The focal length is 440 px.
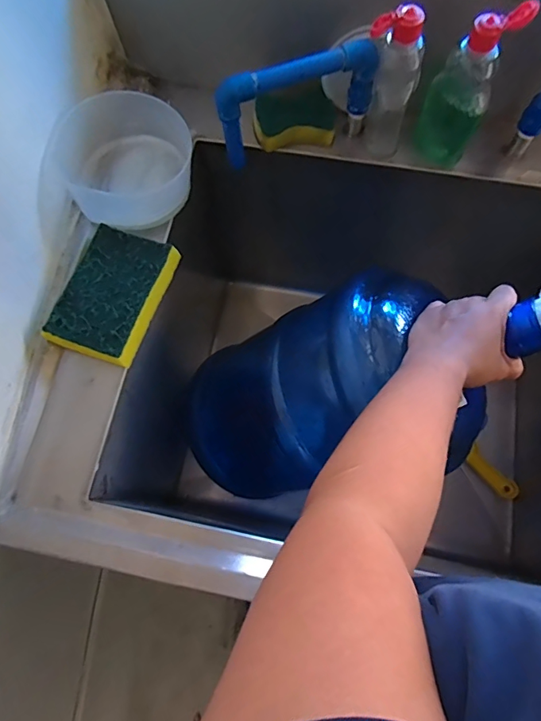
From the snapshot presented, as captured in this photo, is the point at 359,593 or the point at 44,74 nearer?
the point at 359,593

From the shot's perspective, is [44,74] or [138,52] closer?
[44,74]

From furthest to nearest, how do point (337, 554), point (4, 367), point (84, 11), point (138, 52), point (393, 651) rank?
point (138, 52) → point (84, 11) → point (4, 367) → point (337, 554) → point (393, 651)

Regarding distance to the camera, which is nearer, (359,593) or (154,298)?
(359,593)

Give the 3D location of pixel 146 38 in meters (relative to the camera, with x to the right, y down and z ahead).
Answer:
(-0.155, -0.403, 0.552)

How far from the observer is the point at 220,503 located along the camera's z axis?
0.77 metres

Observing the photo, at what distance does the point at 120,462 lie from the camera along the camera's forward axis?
0.50 meters

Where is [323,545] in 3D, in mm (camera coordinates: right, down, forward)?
(26, 91, 217)

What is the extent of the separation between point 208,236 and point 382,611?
70.1cm

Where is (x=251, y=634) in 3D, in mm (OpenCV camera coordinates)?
(-8, 120, 193)

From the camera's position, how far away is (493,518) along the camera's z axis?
2.577 ft

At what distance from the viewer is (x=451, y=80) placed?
48.0 centimetres

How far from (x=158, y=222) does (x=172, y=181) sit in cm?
5.4

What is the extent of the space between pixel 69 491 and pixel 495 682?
40.3cm

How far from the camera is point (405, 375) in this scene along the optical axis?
14.48 inches

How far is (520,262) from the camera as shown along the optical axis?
720 mm

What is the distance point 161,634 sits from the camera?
3.290 ft

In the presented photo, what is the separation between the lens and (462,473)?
80.0 centimetres

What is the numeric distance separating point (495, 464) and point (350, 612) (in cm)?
79.3

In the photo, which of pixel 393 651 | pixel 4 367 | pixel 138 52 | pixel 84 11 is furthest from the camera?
pixel 138 52

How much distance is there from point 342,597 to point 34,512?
37.1 cm

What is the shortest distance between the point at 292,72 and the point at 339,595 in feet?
1.59

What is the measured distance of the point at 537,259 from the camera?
27.60 inches
